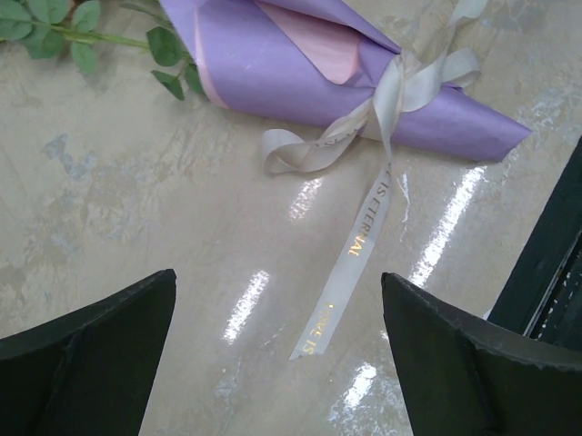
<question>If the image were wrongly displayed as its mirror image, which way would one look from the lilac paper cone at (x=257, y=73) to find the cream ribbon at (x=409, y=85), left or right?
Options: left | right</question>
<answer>left</answer>
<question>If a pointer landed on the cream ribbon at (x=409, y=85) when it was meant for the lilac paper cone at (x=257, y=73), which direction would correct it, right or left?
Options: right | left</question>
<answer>left</answer>
